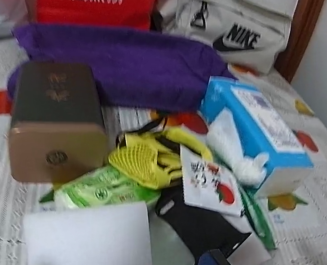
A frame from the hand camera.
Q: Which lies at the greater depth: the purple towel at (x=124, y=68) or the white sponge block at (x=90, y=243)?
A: purple towel
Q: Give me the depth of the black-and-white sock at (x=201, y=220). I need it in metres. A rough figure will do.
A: 0.22
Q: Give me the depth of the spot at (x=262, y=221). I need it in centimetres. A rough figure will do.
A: 25
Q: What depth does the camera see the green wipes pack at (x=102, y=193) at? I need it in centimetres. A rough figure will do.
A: 20
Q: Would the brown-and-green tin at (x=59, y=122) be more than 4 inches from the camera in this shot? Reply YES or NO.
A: YES
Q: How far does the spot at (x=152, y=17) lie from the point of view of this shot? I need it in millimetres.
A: 572
